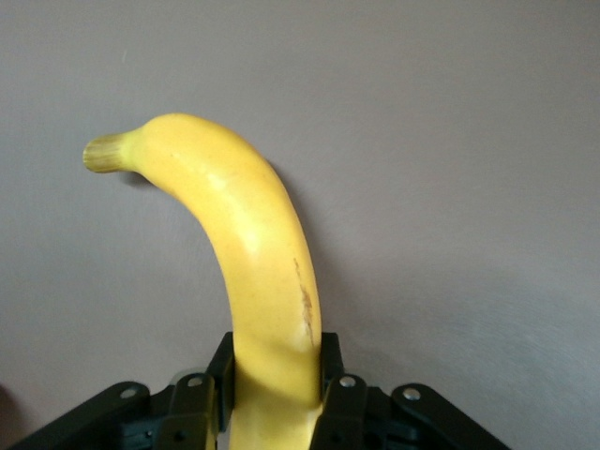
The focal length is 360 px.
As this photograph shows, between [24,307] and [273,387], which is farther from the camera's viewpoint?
[24,307]

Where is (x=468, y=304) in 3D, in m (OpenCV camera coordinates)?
(0.080, 0.037, 0.176)

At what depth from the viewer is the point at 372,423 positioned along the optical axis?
0.349ft

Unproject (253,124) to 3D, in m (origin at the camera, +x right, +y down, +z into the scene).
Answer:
(-0.026, -0.055, 0.190)

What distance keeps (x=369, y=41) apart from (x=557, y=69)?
0.10 meters

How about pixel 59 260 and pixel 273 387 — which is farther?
pixel 59 260

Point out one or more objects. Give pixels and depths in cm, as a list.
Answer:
- banana [254,244]: 13.9 cm

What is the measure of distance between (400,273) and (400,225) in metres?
0.02

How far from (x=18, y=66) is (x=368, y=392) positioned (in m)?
0.25

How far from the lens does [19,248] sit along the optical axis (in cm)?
19.5

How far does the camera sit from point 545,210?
0.579ft

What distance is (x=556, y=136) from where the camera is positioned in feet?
0.59

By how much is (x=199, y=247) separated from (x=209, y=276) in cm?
1.6

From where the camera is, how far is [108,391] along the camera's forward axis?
11.0cm

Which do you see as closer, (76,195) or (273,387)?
(273,387)

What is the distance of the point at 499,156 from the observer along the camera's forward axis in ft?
0.59

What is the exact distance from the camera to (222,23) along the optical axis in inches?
7.70

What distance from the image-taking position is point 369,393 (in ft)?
0.40
